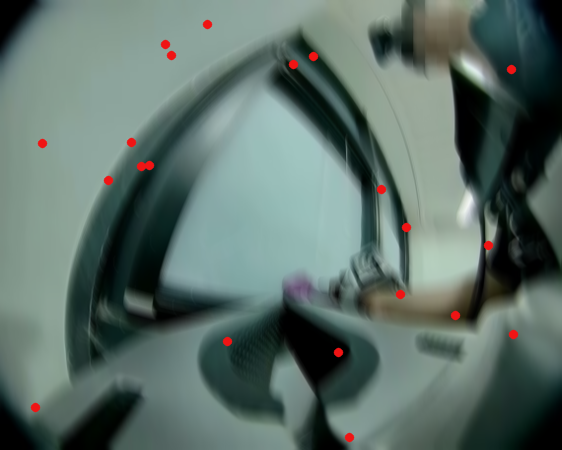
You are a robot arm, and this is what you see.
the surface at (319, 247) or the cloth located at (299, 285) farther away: the surface at (319, 247)
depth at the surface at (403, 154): 1339 mm
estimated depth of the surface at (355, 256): 645 mm
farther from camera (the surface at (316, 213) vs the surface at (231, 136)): the surface at (316, 213)
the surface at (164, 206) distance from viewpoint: 167 mm
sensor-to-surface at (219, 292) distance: 252 mm
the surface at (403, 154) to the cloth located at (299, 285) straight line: 1950 mm
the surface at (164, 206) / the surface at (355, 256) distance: 715 mm
